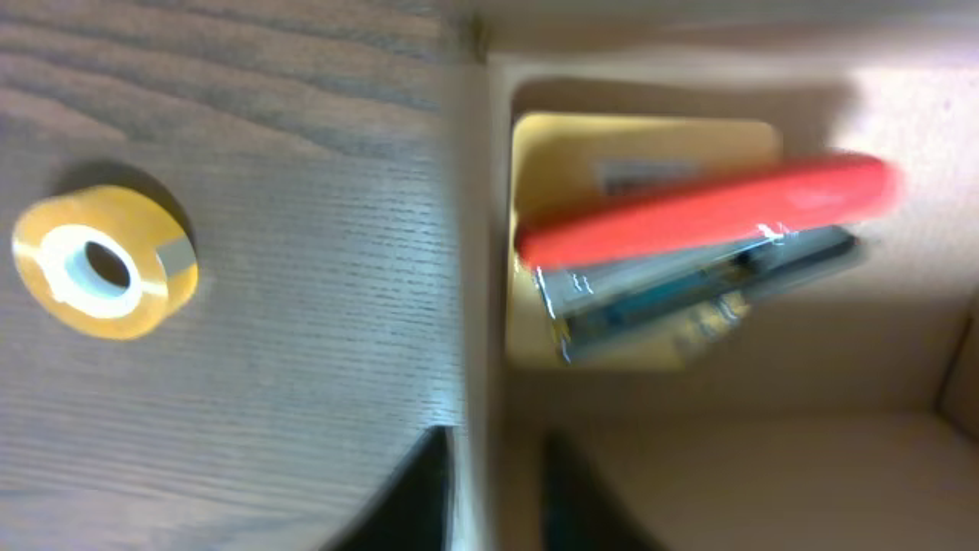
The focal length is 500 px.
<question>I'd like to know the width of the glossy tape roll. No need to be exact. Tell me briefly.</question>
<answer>Something like 6cm.</answer>
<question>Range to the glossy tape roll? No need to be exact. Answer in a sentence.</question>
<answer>The camera is 17cm from the glossy tape roll.</answer>
